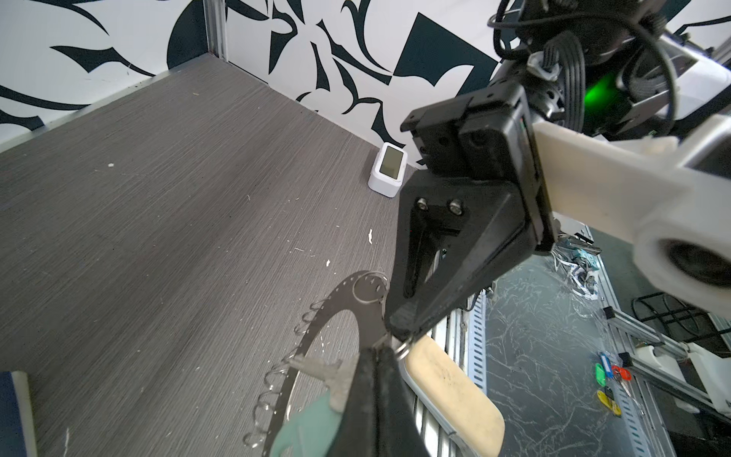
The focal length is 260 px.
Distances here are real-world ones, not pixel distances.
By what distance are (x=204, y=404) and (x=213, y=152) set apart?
0.408 meters

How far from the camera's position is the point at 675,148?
0.086 meters

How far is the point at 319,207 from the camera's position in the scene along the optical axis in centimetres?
53.4

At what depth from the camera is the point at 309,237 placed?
19.15 inches

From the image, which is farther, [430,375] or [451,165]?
[430,375]

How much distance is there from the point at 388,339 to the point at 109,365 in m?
0.377

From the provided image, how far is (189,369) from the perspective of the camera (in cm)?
32.0

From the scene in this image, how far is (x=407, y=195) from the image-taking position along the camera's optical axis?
0.152 metres

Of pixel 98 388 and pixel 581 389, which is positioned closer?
pixel 98 388

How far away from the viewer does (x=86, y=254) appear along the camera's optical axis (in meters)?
0.344

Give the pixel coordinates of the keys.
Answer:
(316, 369)

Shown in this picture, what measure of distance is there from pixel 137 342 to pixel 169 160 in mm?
295

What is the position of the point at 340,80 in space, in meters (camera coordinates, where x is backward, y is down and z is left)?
(-0.700, -0.352, 0.093)

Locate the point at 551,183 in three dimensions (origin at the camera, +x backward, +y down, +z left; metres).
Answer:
(-0.128, -0.016, -0.088)

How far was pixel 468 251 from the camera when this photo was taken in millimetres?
114

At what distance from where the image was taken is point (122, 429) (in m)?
0.274

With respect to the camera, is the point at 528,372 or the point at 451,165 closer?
the point at 451,165

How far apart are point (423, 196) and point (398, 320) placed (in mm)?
64

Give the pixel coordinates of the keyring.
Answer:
(336, 296)
